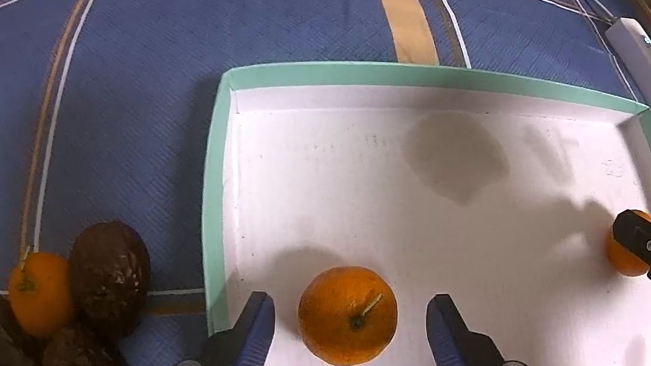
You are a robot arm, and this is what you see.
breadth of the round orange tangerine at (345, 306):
3.4cm
